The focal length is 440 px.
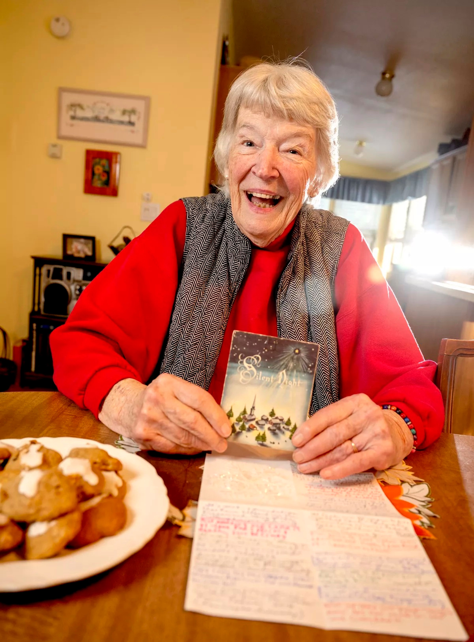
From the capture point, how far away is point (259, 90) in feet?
3.53

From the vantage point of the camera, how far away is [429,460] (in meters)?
0.83

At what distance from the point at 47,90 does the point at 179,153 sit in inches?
38.4

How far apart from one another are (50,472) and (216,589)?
212 millimetres

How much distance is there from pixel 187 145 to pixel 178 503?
2832 millimetres

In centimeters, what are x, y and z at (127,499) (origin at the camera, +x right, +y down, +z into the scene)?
(-14, 22, 54)

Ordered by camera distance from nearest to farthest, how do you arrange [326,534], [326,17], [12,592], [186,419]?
[12,592]
[326,534]
[186,419]
[326,17]

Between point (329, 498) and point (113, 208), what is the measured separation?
287cm

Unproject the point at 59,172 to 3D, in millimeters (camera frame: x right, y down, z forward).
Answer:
(-1245, -1041, 3062)

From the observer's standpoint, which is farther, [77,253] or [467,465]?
[77,253]

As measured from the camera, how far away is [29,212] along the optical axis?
3115mm

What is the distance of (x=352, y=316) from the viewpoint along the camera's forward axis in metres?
1.12

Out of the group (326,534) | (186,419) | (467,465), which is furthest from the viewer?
(467,465)

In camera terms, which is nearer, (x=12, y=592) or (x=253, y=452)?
(x=12, y=592)

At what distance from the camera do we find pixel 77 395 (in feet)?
2.74

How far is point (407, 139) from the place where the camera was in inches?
264

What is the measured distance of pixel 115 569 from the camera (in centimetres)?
46

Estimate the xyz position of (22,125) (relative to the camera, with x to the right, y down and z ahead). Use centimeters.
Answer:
(-147, -135, 300)

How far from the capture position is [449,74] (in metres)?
4.27

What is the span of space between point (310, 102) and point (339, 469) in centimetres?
86

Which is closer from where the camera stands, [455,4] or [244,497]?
[244,497]

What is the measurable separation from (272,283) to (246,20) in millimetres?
3503

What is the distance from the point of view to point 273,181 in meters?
1.10
